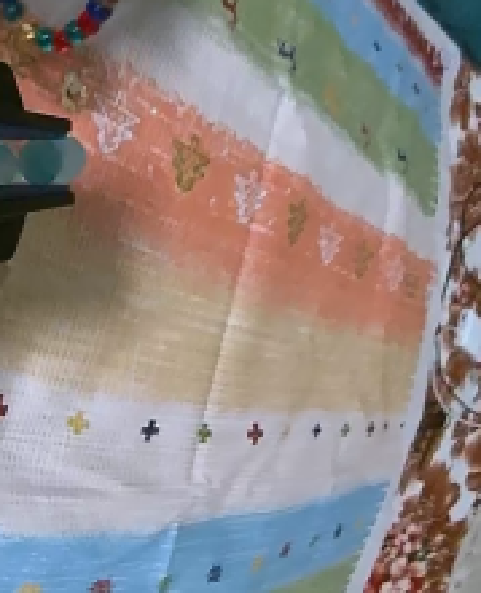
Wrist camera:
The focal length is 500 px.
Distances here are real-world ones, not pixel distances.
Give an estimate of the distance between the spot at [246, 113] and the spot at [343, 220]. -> 17.6 cm
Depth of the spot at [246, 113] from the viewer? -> 38.2 cm
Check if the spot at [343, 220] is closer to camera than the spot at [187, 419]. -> no
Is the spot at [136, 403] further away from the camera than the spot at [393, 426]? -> no
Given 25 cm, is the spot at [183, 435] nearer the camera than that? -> no
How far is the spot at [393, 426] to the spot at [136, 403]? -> 44.1 cm
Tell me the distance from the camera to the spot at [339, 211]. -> 49.8 cm
